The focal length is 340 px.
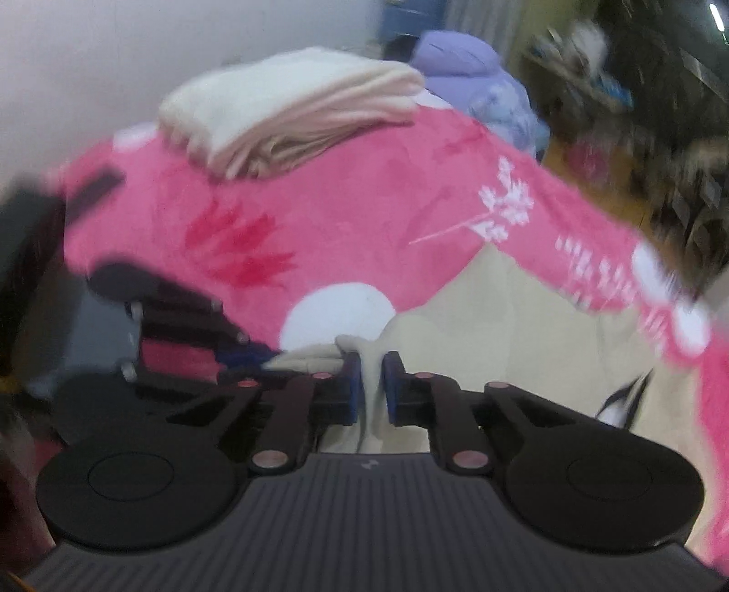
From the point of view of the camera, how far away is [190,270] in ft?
0.967

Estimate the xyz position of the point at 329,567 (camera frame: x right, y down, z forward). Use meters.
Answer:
(-0.005, 0.037, 0.033)

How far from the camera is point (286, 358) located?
186 millimetres

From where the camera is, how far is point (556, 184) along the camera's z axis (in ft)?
1.494

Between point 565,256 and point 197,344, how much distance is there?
0.405 metres

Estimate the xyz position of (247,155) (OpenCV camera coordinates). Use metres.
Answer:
(-0.140, -0.149, 0.355)

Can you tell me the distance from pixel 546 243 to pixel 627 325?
14.5 cm

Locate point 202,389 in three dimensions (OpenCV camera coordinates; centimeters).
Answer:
(-8.0, 5.0, 14.3)

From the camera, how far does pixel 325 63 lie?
1.237 feet

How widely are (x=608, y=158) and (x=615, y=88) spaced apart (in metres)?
0.516

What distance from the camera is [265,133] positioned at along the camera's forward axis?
13.63 inches

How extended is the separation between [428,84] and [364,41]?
0.793 metres

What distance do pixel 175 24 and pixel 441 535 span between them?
131.3cm

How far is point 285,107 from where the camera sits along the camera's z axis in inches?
13.16

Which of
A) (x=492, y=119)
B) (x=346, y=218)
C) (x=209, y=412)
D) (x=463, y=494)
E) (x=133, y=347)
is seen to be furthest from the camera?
(x=492, y=119)

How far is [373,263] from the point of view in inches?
13.21

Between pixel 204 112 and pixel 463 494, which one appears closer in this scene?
pixel 463 494

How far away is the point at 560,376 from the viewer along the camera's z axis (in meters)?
0.267

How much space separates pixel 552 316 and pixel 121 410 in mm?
343

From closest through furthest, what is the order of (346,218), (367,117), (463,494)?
1. (463,494)
2. (346,218)
3. (367,117)

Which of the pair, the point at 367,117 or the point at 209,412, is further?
the point at 367,117

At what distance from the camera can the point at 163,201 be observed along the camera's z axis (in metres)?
0.339

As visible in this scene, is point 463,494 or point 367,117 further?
point 367,117
